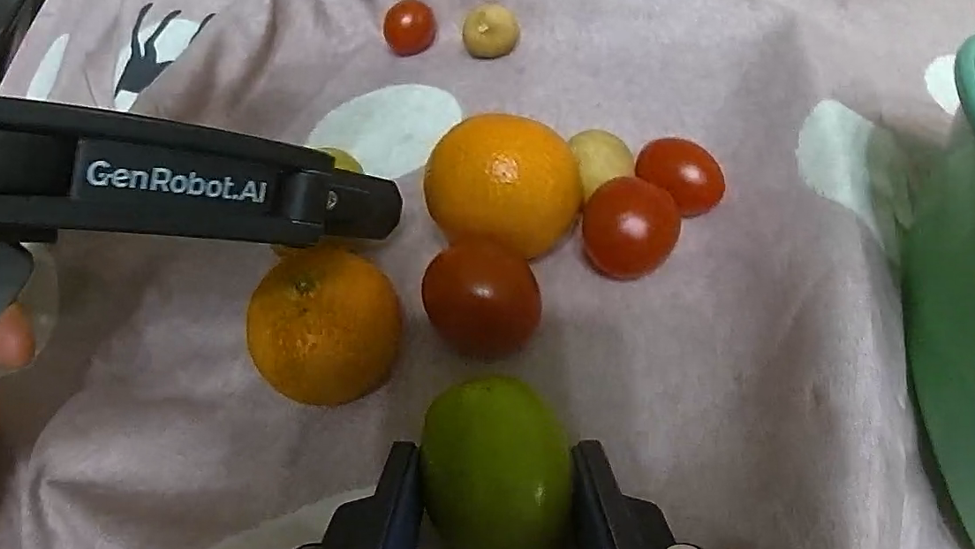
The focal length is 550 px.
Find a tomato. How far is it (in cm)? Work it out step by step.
Position in the image: (629, 218)
Opposite edges: (609, 275), (648, 182)
Size in the image = √((648 − 609)² + (275 − 182)²) = 101 px
Real size ≈ 2.9 cm
Depth = focal length × real size / size in the image = 550 × 2.9 / 101 = 15.8 cm
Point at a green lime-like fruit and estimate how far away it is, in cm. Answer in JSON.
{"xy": [496, 469], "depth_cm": 10.0}
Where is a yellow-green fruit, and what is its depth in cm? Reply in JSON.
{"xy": [604, 158], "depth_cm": 16.3}
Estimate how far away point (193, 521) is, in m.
0.108
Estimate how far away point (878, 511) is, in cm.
8.2
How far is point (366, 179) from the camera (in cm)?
14.6
